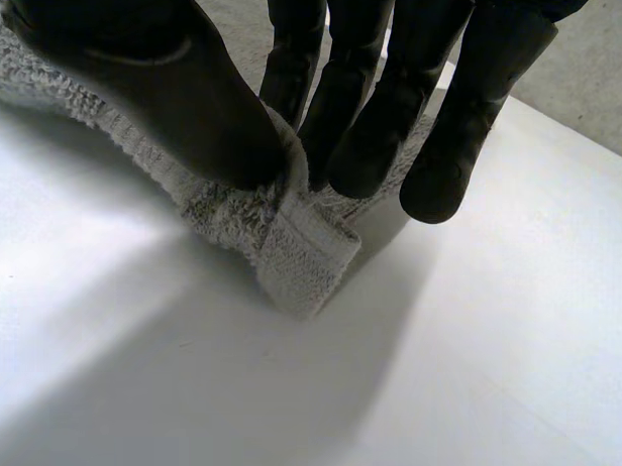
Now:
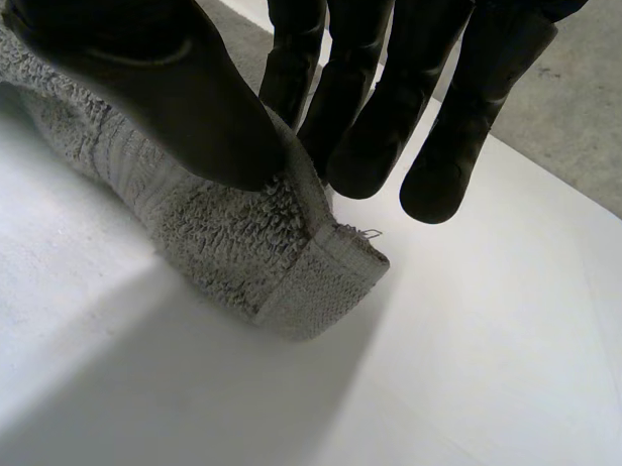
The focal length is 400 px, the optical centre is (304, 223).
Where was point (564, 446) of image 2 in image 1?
out of view
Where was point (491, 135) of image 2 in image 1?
[578, 134]
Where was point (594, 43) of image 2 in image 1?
out of view
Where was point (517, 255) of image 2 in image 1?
out of view
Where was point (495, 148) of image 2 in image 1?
[587, 148]
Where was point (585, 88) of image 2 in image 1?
out of view
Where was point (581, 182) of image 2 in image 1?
out of view
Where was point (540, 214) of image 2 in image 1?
out of view
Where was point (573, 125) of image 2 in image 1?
out of view
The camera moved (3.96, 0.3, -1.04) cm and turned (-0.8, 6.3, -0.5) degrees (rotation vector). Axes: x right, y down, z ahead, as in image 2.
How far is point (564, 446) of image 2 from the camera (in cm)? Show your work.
In image 1: out of view, so can't triangulate
Depth by eye ≈ 18.0 cm
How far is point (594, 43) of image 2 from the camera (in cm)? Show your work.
In image 1: out of view, so can't triangulate
Depth by eye ≈ 50.7 cm
